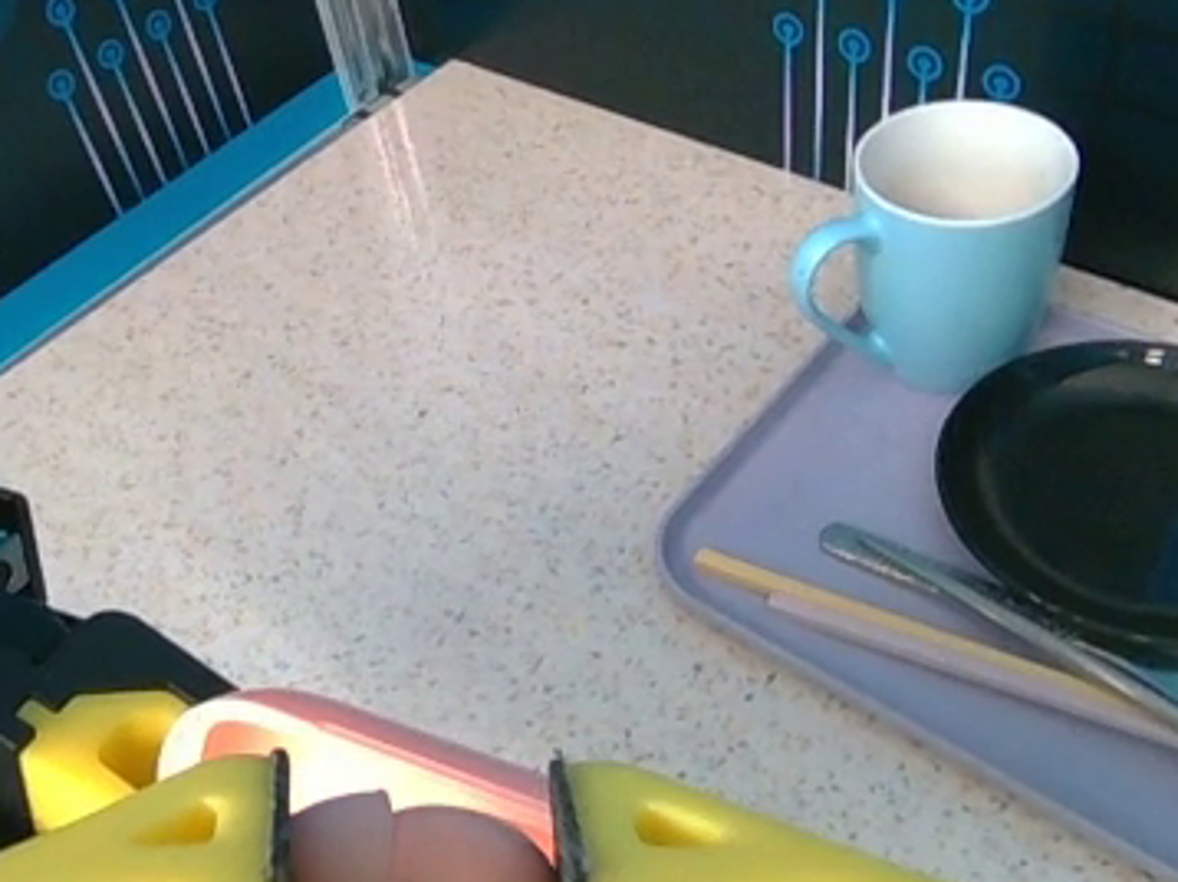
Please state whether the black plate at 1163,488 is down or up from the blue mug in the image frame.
down

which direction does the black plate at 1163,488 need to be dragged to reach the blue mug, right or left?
left

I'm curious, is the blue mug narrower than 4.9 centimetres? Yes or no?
no

